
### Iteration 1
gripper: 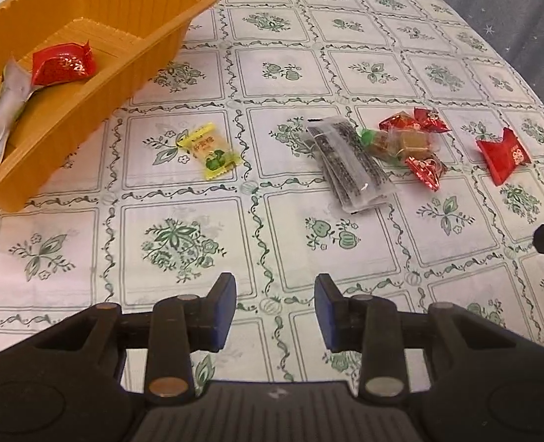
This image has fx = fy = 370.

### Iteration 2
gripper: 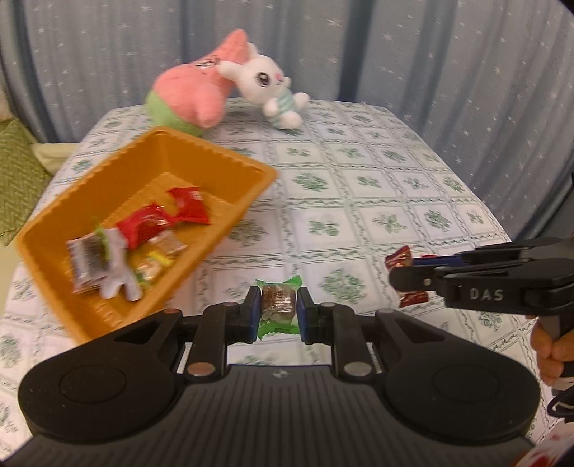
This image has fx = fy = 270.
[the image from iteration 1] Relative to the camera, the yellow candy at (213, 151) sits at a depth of 26.5cm.
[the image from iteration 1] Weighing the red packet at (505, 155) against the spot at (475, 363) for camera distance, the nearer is the spot at (475, 363).
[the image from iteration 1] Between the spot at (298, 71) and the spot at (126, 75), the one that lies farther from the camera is the spot at (298, 71).
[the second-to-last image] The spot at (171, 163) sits 26.6cm from the camera.
